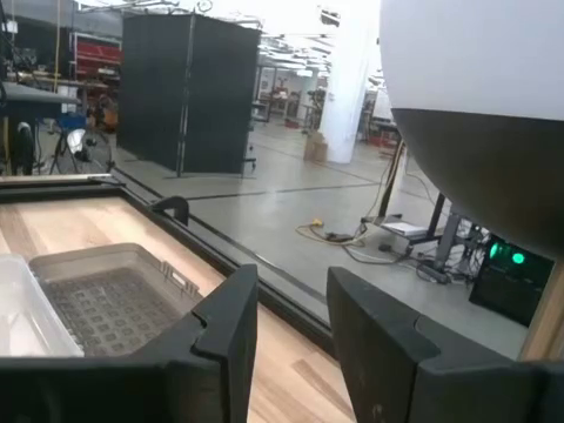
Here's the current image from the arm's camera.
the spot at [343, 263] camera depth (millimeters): 2846
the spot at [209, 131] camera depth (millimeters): 4311
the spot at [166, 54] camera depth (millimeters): 4006
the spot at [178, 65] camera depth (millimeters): 3958
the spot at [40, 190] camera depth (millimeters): 669
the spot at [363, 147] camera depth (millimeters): 5281
